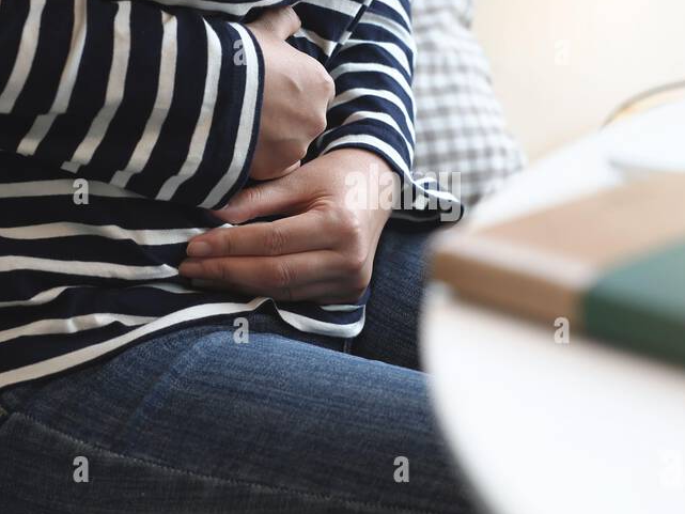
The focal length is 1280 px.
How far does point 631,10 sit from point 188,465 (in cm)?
176

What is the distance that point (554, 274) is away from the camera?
1.39 ft

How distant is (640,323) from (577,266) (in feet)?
0.12

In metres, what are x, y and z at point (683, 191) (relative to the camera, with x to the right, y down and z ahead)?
(0.13, -0.02, 0.48)

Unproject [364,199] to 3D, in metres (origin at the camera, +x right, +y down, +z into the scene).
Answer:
(0.02, -0.04, 0.88)

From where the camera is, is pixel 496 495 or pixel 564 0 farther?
pixel 564 0

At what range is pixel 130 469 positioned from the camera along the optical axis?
2.31 ft

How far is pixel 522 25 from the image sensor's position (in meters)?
2.04

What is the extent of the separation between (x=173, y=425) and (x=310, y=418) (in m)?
0.08

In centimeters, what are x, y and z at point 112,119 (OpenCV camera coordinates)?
(-13, -8, 75)

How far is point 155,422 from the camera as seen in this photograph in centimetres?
71

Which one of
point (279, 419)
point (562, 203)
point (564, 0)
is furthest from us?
point (564, 0)

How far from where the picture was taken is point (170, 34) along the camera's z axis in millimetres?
760

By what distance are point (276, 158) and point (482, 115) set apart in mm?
513

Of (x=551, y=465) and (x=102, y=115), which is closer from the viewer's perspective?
(x=551, y=465)

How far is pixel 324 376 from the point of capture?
2.40ft

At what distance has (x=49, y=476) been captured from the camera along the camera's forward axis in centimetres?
72

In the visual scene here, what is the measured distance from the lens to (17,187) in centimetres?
77

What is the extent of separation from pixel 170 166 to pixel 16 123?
91mm

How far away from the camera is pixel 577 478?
1.14 feet

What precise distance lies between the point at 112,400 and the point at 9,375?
2.7 inches

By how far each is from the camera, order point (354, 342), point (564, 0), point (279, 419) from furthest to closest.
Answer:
point (564, 0) → point (354, 342) → point (279, 419)
